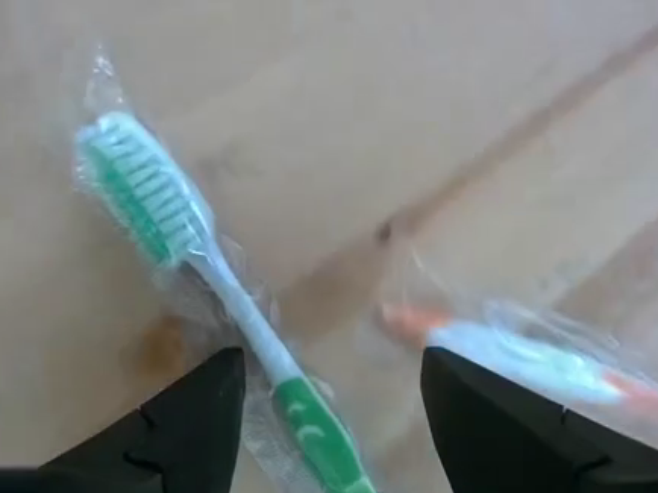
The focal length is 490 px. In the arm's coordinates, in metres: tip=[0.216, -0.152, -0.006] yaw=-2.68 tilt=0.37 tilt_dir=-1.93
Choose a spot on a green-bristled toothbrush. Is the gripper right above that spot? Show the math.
Green-bristled toothbrush: pixel (147, 190)
Where the gripper would land: (323, 359)
Error right in the picture ~ -0.037 m
Error up in the picture ~ 0.037 m
Picture right, in the arm's axes = (cos(yaw), sin(yaw)) = (cos(-2.68), sin(-2.68)) = (-0.895, -0.445)
Picture up, in the arm's axes = (-sin(yaw), cos(yaw)) = (0.445, -0.895)
Move = error right * picture right + error up * picture up = -0.037 * (-0.895, -0.445) + 0.037 * (0.445, -0.895) = (0.050, -0.017) m
Target = tip + move = (0.216, -0.152) + (0.050, -0.017) = (0.266, -0.169) m
Distance to move = sqrt(0.050**2 + (-0.017)**2) = 0.053 m
Lined up (within 0.02 m)? 0.053 >= 0.02, so no
